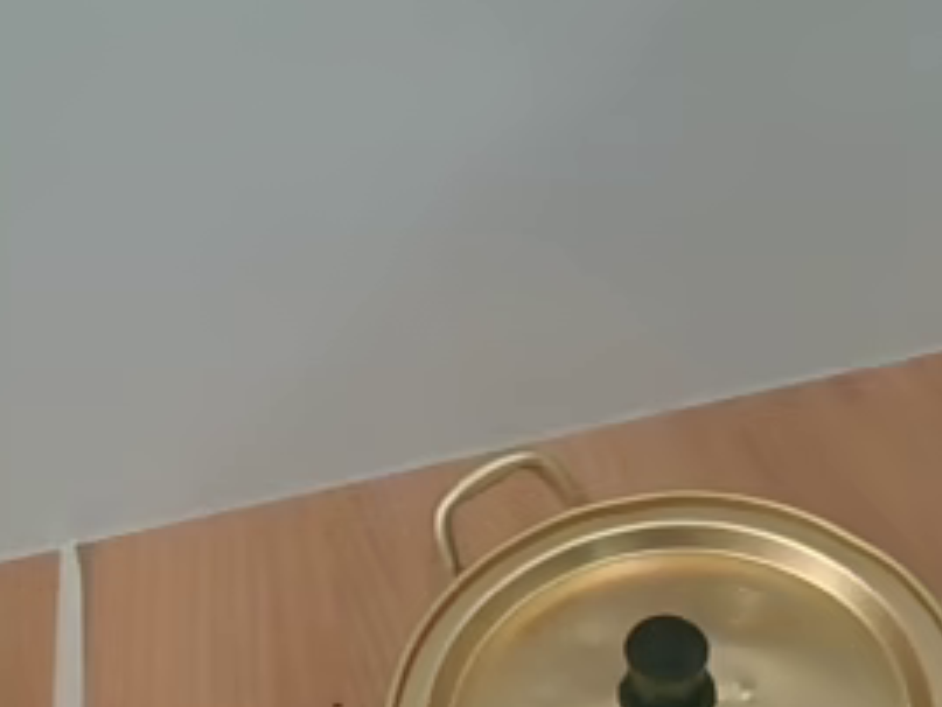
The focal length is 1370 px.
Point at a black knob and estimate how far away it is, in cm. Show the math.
Pixel: (663, 694)
Endpoints: (625, 675), (712, 675)
Apparent size = 712 − 625 = 87 px
Real size ≈ 2.4 cm
Depth = focal length × real size ÷ apparent size = 1370 × 2.4 ÷ 87 = 37.8 cm
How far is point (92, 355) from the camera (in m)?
0.515
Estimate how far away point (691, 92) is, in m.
0.476
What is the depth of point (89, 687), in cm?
52.8
